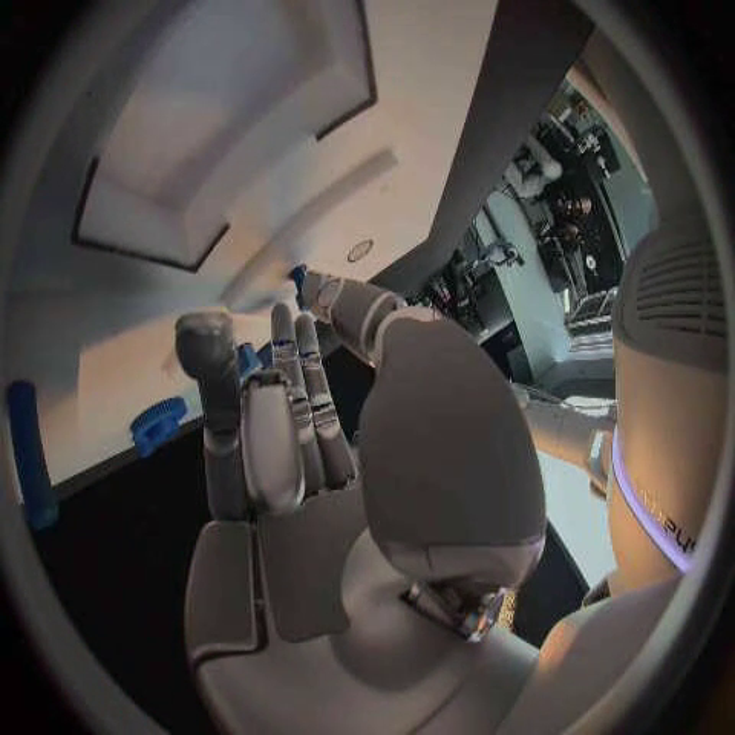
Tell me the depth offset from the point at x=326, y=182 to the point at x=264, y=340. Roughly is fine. roughly 11 cm
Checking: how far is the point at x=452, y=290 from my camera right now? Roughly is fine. roughly 56 cm
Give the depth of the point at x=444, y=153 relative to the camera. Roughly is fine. roughly 10 cm
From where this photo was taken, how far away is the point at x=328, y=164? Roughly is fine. roughly 7 cm
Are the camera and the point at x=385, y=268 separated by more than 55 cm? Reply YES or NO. NO
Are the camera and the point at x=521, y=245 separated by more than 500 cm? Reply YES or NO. NO
